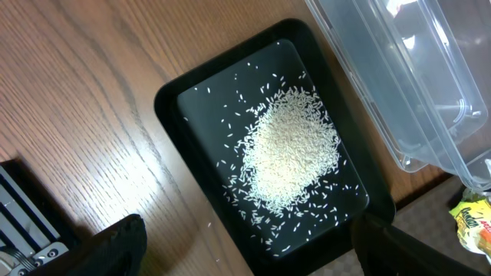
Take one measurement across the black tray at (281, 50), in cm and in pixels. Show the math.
Physical span ~ 29.0 cm
Edges: (223, 54), (334, 257)
Span in the image = sqrt((334 - 223)**2 + (257 - 54)**2) = 231 px
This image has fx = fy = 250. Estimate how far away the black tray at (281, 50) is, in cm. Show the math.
Distance from the camera = focal length * physical span / span in the image = 250 * 29.0 / 231 = 31.4 cm
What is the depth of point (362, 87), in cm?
31.0
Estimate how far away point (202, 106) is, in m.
0.298
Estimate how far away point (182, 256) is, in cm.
32.1
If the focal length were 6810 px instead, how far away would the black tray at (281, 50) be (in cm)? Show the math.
Distance from the camera = focal length * physical span / span in the image = 6810 * 29.0 / 231 = 854.9 cm
